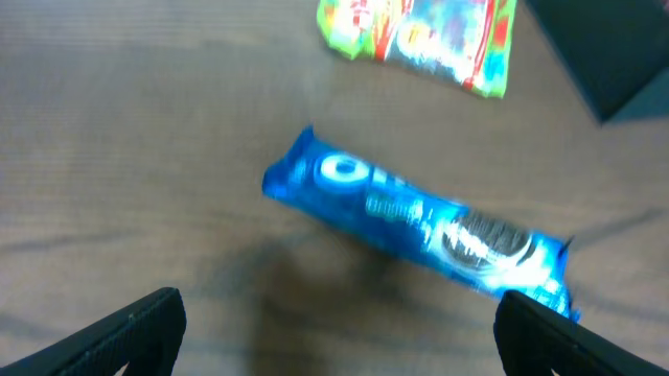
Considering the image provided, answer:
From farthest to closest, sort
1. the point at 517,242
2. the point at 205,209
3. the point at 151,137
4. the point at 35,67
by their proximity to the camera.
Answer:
the point at 35,67 → the point at 151,137 → the point at 205,209 → the point at 517,242

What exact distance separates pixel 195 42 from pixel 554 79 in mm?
318

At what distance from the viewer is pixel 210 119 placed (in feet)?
0.881

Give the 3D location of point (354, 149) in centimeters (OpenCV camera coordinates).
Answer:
(1.3, -2.9, 25.6)

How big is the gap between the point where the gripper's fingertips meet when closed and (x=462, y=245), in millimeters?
109

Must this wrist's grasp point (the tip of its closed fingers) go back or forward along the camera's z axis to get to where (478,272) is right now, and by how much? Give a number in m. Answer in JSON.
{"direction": "forward", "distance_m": 0.084}

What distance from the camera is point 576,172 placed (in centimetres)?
24.6

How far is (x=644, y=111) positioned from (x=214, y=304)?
1.114ft

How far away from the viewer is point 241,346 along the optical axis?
0.195 m

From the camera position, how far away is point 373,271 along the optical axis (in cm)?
21.5

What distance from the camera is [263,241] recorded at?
223mm

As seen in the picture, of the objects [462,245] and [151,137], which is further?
[151,137]

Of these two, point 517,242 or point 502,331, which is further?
point 517,242

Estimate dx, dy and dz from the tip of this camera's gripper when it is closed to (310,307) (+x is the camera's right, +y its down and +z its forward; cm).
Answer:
(-1.5, 3.8, 11.0)

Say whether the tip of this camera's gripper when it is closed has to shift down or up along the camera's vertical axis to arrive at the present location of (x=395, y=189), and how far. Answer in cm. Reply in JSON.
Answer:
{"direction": "up", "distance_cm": 3.3}

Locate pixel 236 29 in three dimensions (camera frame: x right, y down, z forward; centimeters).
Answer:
(-9.4, -15.0, 31.7)

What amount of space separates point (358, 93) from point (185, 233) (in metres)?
0.170

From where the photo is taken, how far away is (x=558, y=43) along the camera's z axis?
29.8cm

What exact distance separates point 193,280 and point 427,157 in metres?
0.181

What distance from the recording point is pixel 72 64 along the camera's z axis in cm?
29.7

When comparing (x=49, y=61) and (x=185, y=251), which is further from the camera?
(x=49, y=61)

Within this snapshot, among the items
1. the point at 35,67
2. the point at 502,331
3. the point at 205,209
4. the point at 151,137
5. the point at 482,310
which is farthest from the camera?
the point at 35,67

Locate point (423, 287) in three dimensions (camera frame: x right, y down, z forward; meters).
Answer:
(0.054, 0.061, 0.210)

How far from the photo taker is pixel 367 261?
0.218 meters

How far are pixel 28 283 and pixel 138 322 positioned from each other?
20.0cm

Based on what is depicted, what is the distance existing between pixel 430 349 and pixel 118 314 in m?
0.169

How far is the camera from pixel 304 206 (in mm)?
207
